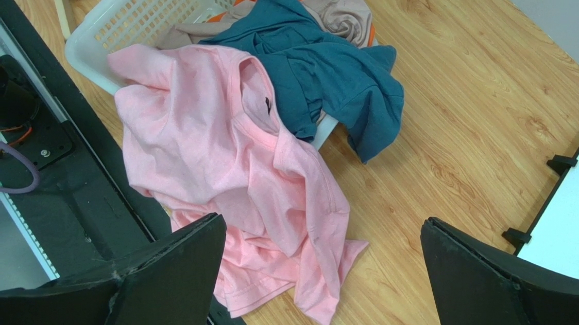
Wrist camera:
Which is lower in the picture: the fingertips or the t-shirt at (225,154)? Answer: The fingertips
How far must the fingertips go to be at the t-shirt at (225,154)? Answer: About 25.9cm
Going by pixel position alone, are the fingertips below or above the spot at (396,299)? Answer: Above
